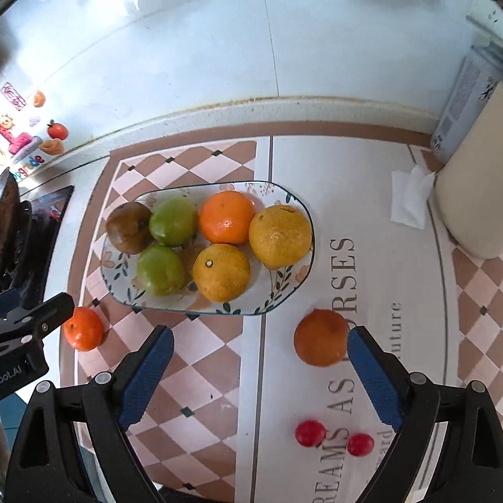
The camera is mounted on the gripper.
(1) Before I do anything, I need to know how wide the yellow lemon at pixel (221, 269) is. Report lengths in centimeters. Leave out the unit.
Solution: 5.4
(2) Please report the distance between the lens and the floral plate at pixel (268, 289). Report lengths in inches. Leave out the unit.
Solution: 9.9
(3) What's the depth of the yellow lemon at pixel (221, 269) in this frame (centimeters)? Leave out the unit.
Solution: 21.4
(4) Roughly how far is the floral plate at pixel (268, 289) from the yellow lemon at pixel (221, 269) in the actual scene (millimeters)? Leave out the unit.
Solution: 61
